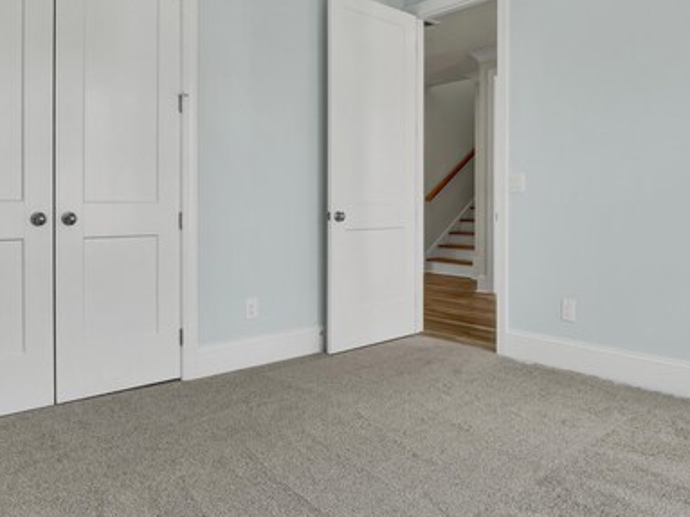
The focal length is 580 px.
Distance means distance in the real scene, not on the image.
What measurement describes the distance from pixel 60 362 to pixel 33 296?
331 millimetres

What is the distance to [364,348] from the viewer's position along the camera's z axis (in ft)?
12.4

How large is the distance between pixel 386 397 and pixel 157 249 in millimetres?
1374

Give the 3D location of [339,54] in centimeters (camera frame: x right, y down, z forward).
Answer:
(-3, -126, 355)

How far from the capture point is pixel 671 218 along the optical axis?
265 cm

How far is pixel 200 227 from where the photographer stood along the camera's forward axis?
326 centimetres

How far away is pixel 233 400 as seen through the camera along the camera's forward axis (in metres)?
2.87

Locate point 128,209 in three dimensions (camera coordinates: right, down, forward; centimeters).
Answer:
(-104, -25, 303)

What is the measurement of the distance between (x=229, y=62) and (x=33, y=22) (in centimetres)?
93

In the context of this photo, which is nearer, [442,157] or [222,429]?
[222,429]

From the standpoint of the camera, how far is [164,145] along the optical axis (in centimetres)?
310

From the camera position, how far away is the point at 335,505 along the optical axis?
72.5 inches

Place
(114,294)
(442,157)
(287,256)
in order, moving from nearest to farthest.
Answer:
(114,294) → (287,256) → (442,157)

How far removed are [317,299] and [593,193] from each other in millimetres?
1798

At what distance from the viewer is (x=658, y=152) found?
267 centimetres

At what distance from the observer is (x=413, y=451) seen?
2.20 meters

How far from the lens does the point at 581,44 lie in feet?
9.71

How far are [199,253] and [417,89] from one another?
1868 millimetres

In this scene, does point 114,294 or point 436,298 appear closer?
point 114,294

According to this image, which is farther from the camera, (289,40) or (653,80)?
(289,40)

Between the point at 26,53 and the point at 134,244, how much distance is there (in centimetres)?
96

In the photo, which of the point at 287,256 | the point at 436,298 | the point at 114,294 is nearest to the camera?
the point at 114,294

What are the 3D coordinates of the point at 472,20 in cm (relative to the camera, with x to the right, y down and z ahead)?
(115, -214, 499)
